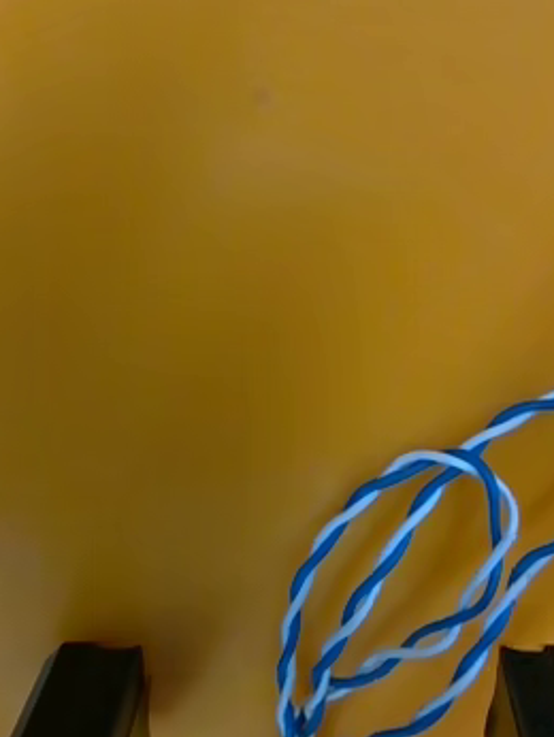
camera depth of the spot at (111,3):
3 in.
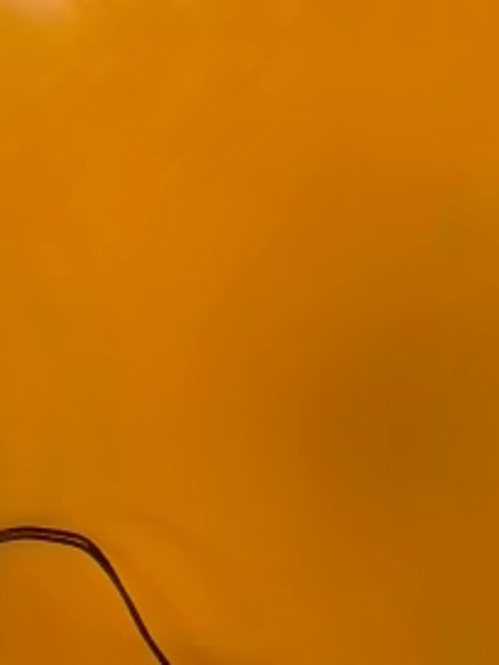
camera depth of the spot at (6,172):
5 in.
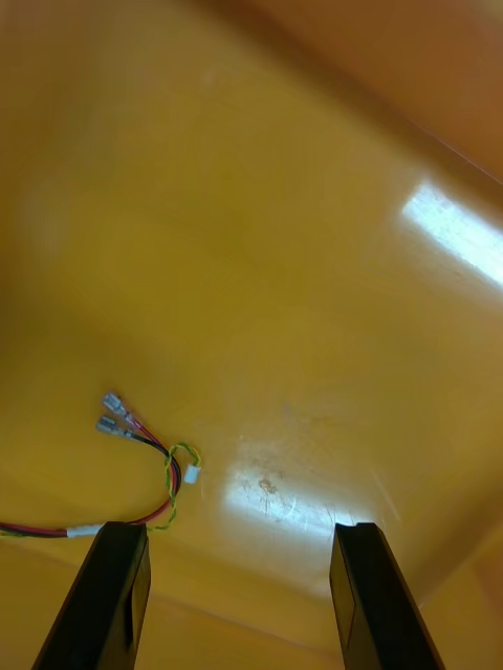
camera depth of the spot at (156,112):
6 in.
